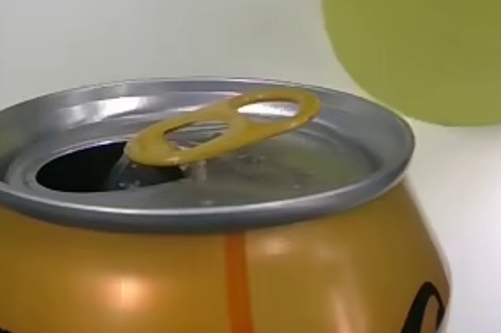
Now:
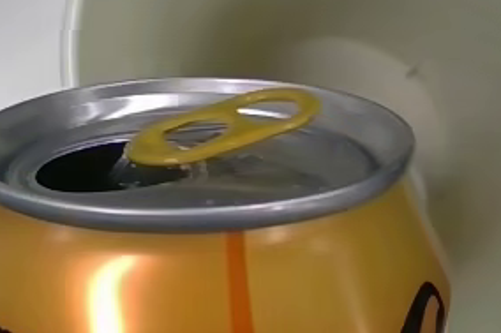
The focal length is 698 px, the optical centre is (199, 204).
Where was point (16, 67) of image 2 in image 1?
out of view
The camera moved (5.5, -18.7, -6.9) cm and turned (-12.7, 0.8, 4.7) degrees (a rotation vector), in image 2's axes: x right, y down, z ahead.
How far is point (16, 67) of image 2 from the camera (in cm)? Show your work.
Same point in image 1: out of view, so can't triangulate
Estimated depth ≈ 48.7 cm
